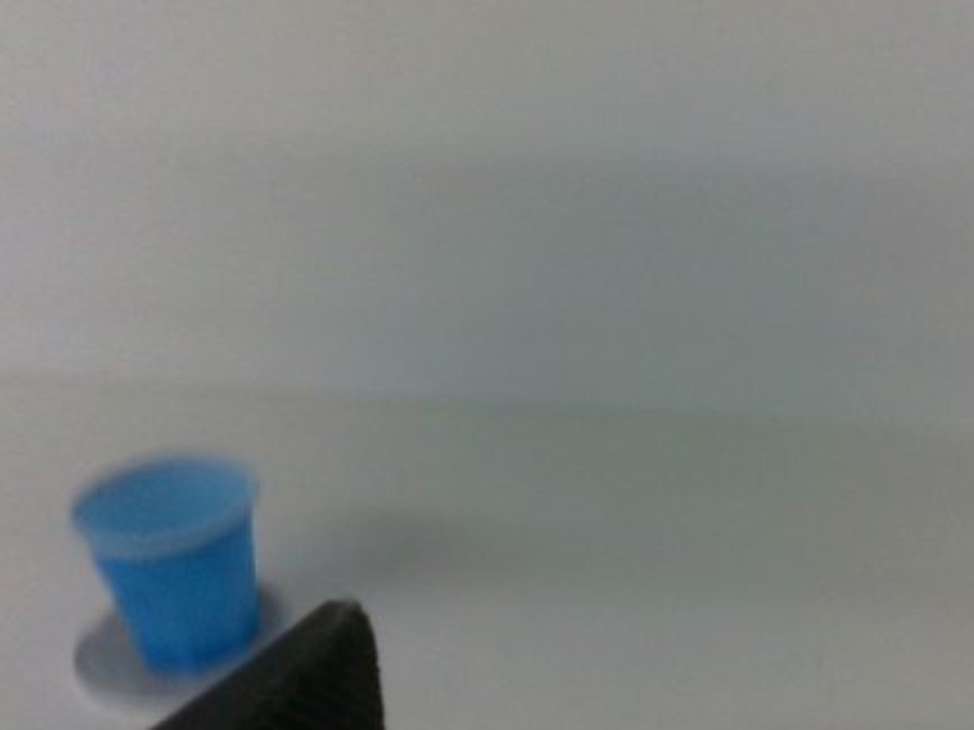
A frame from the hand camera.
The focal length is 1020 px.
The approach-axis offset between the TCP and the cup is 25 centimetres.
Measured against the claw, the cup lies left.
